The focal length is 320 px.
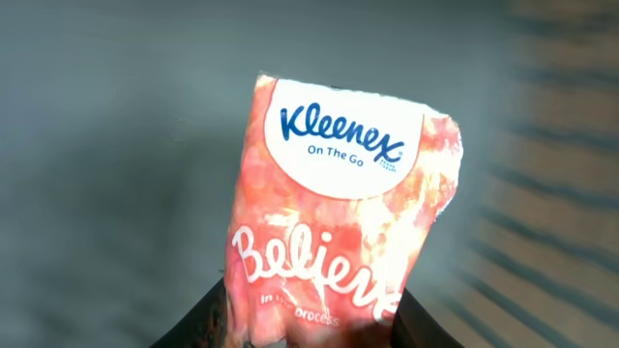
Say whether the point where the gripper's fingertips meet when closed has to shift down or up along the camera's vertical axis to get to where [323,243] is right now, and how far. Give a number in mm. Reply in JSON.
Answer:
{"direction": "up", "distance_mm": 18}

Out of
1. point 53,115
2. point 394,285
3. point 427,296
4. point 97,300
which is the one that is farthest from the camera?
point 427,296

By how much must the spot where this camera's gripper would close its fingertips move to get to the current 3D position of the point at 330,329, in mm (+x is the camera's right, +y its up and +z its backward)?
(6, -3, 22)

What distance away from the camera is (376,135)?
75mm

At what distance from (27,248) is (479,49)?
0.31m

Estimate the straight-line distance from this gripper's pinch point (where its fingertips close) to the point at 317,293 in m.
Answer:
0.02

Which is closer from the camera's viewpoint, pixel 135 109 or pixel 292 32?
pixel 135 109

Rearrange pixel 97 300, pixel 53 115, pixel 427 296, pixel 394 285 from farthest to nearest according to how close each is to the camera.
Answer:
pixel 427 296 > pixel 97 300 > pixel 53 115 > pixel 394 285

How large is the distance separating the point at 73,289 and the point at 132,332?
4.7 cm

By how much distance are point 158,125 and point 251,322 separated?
14.1cm

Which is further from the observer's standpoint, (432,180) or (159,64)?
(159,64)

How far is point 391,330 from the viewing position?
65 millimetres

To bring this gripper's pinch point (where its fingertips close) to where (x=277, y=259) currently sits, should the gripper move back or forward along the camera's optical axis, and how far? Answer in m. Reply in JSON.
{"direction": "back", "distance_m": 0.020}

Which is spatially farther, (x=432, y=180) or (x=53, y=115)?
(x=53, y=115)

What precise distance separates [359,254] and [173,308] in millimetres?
189

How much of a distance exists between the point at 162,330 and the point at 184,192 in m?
0.10

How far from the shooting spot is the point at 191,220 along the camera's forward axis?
203 millimetres

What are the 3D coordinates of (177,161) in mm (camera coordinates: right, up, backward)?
(-80, 8, -189)

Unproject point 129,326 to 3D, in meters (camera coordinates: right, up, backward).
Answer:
(-0.117, -0.098, -0.201)

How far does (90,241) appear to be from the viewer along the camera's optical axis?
0.587 feet

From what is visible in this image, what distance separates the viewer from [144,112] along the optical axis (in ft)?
0.57

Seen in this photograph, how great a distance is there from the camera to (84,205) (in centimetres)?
17.2

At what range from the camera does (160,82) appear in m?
0.17

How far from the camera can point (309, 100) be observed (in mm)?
77

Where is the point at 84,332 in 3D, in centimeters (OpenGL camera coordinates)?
(-13.8, -9.6, -19.0)

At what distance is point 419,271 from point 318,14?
20.7 centimetres

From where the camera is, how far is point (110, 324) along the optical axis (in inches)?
7.73
